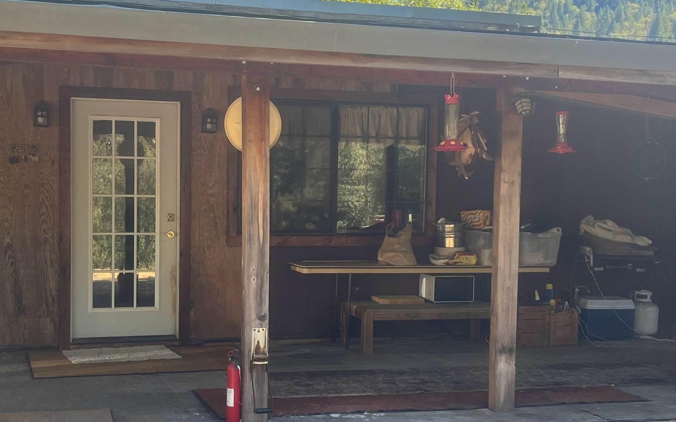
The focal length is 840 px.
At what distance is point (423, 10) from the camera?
24.7 ft

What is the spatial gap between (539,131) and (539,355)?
1.91 m

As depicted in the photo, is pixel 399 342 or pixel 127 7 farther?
pixel 399 342

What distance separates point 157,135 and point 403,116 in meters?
2.05

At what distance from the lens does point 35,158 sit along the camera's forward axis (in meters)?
6.07

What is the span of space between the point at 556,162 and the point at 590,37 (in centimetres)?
274

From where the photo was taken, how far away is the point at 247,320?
4.54 metres

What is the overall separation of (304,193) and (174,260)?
1.17 m

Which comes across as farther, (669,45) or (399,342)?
(399,342)

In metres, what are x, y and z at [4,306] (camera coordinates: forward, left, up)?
(6.12, 2.47, -0.71)

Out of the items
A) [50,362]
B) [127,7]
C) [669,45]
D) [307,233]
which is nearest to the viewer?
[127,7]

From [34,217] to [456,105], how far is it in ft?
10.6

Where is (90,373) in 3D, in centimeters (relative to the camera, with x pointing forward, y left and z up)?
(561, 166, -109)

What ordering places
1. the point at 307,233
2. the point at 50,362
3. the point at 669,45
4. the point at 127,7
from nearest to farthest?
the point at 127,7 < the point at 669,45 < the point at 50,362 < the point at 307,233

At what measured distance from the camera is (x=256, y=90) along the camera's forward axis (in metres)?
4.41

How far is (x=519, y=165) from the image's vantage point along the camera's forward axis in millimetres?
4978

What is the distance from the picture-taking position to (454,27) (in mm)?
7247

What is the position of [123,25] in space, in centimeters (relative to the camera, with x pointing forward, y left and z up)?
(369, 97, 84)

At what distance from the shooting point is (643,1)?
53164 millimetres

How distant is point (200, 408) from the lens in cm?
490

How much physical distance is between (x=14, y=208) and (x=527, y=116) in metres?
4.17

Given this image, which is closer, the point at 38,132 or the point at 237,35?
the point at 237,35

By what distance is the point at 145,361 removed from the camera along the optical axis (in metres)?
5.97
